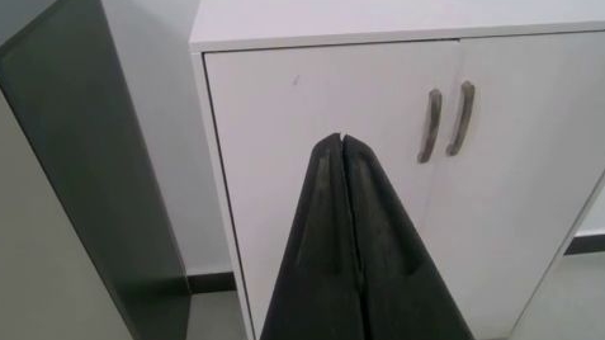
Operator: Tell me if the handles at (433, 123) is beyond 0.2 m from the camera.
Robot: yes
